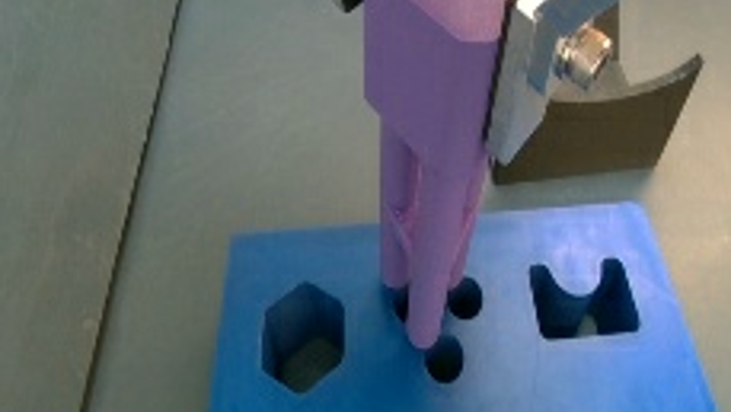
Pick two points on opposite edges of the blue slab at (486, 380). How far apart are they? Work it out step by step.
Real span ≈ 22.3 cm
Edge pixels: (215, 380), (703, 380)
Span in pixels = 703 - 215 = 488 px
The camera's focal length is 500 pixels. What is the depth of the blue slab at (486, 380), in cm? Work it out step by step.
Depth = focal length × real span / span in pixels = 500 × 22.3 / 488 = 22.8 cm
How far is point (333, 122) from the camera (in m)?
0.370
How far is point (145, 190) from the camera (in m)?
0.343
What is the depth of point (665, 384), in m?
0.225
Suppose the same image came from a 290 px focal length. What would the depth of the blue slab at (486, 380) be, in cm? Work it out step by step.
Depth = focal length × real span / span in pixels = 290 × 22.3 / 488 = 13.3 cm
